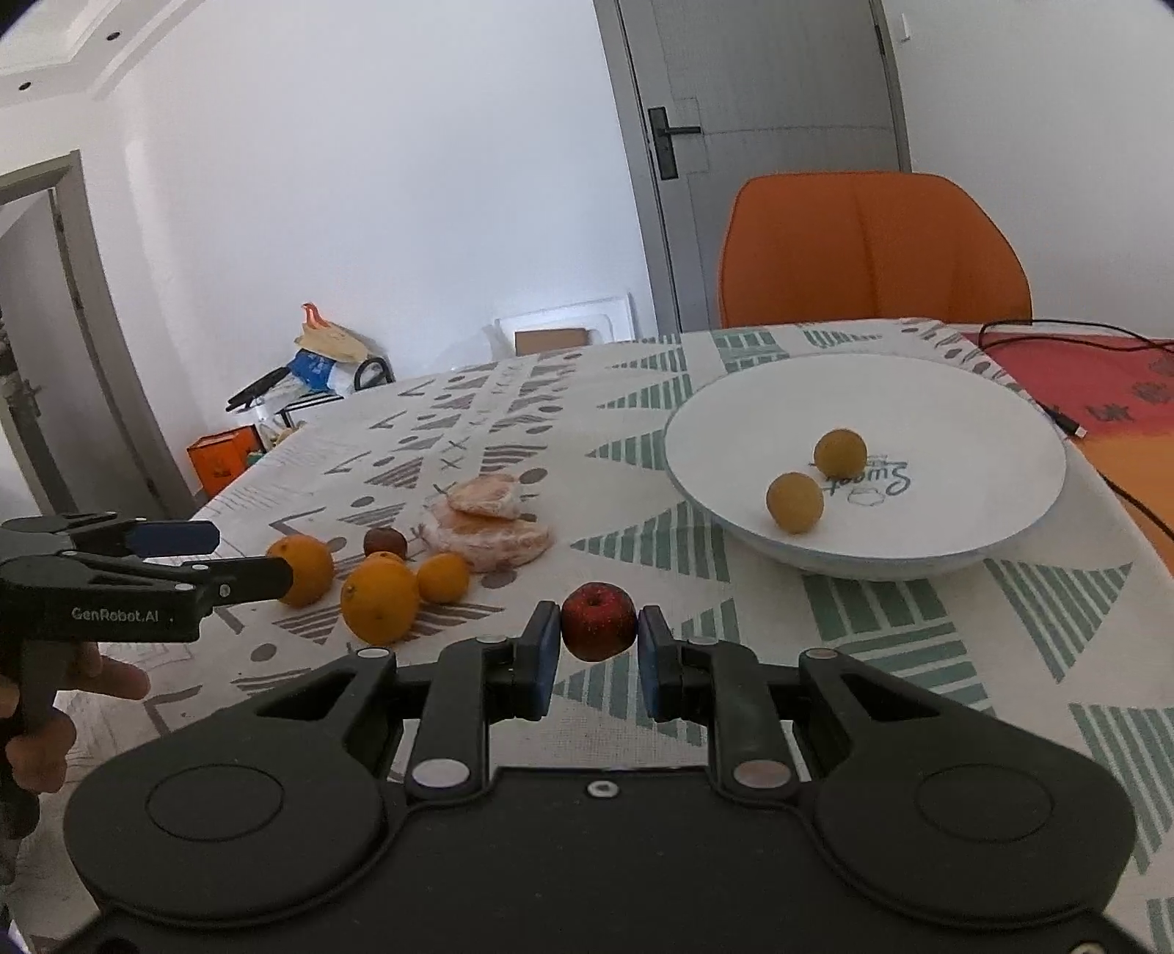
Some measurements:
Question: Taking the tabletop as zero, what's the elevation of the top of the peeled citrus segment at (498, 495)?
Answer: 2.6 cm

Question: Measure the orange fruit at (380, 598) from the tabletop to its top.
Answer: 3.3 cm

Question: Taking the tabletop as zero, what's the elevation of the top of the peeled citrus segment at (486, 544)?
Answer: 1.8 cm

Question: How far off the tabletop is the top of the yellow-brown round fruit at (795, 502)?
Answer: 2.9 cm

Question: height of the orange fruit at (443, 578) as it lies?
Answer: 1.9 cm

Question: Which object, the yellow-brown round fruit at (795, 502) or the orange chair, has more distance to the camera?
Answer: The orange chair

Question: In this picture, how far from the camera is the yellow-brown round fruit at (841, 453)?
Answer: 25.1 cm

